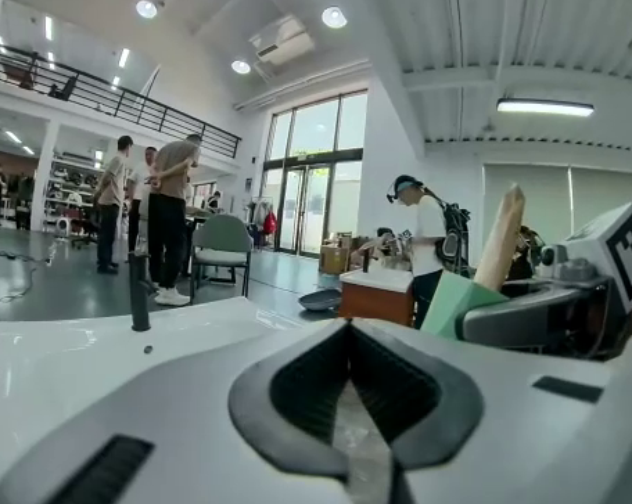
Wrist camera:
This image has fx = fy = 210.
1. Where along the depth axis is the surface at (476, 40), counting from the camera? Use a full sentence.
The surface at (476, 40) has a depth from the camera of 0.94 m.
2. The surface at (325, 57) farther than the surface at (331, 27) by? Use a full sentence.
The extra depth of the surface at (325, 57) over the surface at (331, 27) is 1.18 m.
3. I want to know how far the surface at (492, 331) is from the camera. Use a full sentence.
The range from the camera to the surface at (492, 331) is 0.11 m.
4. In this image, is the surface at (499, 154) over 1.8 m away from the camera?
yes
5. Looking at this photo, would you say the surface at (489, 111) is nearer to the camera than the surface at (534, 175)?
yes
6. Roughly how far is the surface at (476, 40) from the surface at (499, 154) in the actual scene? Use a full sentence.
The distance separating the surface at (476, 40) and the surface at (499, 154) is roughly 2.44 m.
